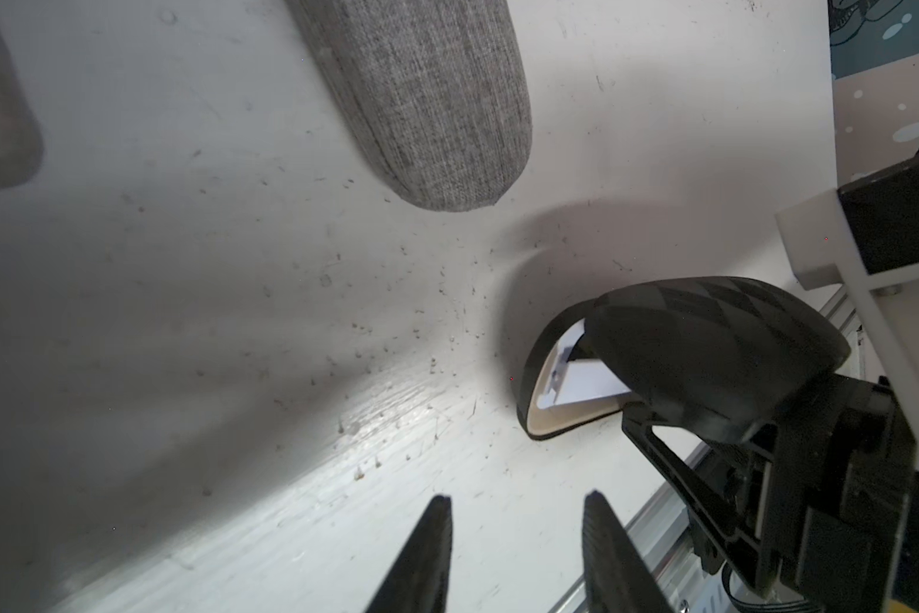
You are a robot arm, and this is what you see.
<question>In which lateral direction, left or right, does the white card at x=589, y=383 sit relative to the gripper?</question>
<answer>Right.</answer>
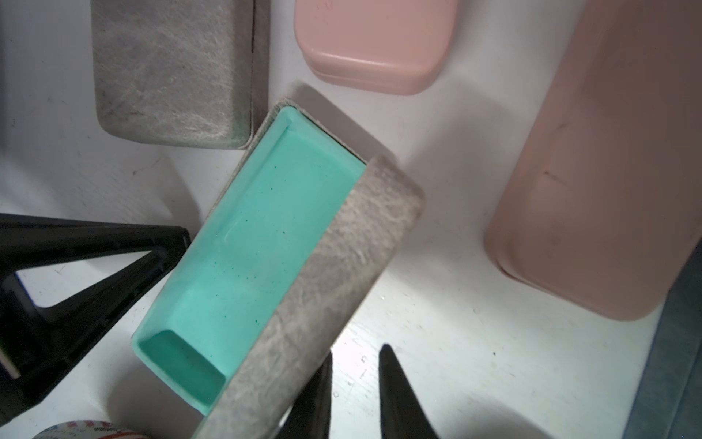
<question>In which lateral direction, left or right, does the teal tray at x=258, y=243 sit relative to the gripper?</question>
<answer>Left.</answer>
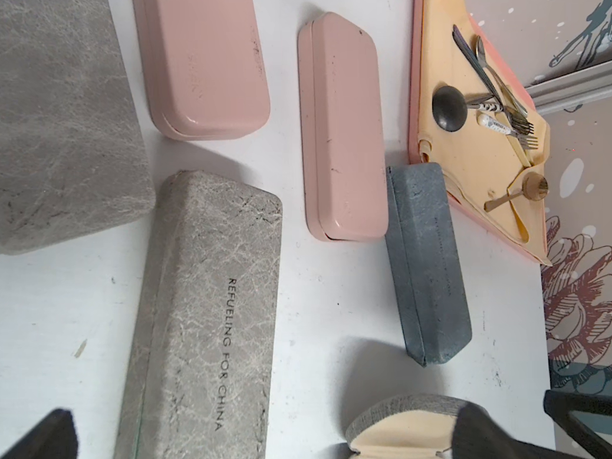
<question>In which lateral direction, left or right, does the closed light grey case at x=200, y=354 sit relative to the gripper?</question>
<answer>Left.</answer>
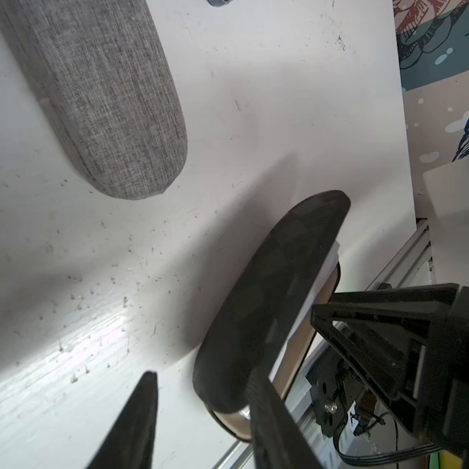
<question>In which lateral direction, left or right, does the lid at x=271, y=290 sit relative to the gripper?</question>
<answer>Right.</answer>
